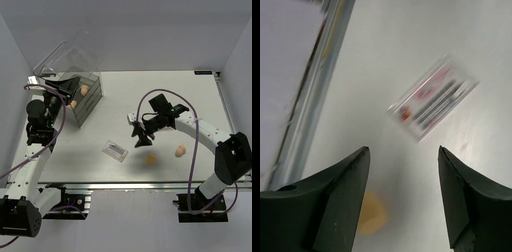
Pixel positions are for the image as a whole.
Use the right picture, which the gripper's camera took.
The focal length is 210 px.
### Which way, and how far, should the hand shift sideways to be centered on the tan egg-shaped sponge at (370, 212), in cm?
4.4 cm to the left.

